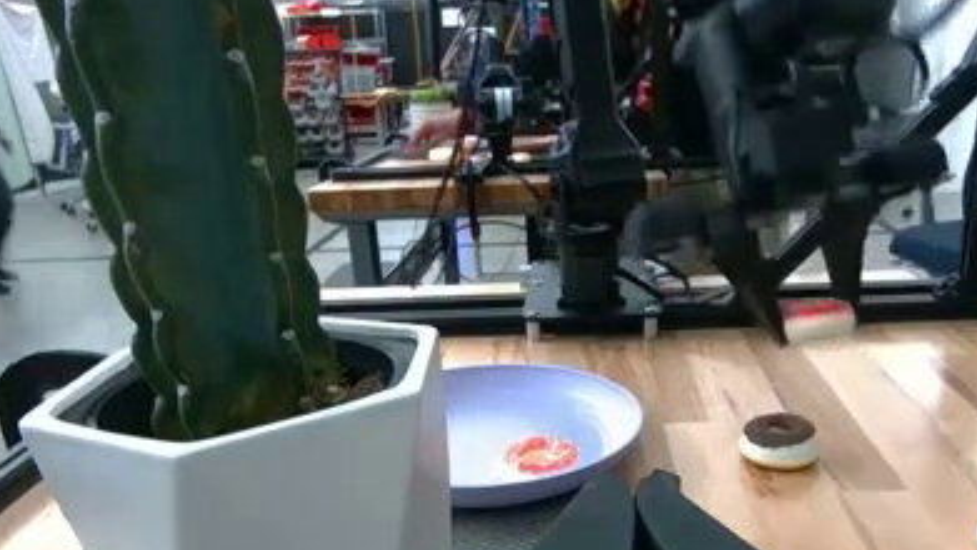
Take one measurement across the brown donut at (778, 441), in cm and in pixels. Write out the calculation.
Actual size ≈ 4.4 cm
Opposite edges: (740, 440), (815, 440)
Size in the image = 815 − 740 = 75 px
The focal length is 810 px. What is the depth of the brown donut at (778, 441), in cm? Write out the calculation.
Depth = focal length × actual size ÷ size in the image = 810 × 4.4 ÷ 75 = 47.5 cm
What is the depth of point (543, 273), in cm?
82.2
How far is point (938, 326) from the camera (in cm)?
73.6
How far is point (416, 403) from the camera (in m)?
0.272
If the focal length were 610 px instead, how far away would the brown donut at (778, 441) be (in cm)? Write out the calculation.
Depth = focal length × actual size ÷ size in the image = 610 × 4.4 ÷ 75 = 35.8 cm
